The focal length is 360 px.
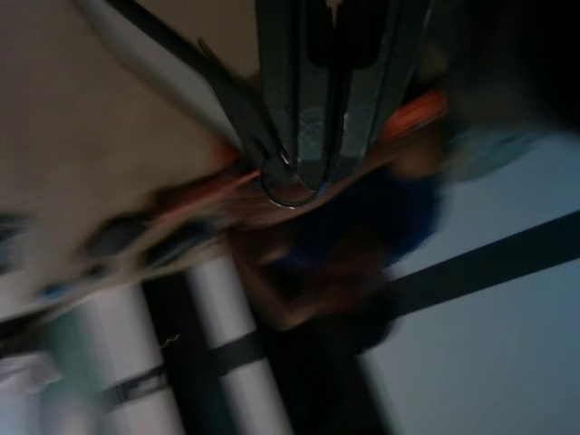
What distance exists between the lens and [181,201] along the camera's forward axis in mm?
562

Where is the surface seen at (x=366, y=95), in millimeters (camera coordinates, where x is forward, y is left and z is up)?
(72, -15, 26)

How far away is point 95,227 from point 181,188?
0.523 ft

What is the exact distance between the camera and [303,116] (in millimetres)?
74

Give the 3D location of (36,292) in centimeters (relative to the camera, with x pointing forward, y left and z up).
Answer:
(84.1, 60.3, -16.6)

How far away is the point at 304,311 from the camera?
3.032 ft

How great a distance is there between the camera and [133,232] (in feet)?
2.02

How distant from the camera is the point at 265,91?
2.78 inches

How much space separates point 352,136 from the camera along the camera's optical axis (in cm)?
8.2

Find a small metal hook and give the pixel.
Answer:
(290, 194)

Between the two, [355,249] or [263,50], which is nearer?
[263,50]

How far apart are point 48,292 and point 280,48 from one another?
0.99m

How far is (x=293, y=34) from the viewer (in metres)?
0.06

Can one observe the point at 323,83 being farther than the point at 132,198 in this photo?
No

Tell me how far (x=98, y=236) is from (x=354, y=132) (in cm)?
62.0

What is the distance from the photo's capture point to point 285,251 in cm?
98.4

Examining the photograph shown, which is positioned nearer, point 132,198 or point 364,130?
point 364,130
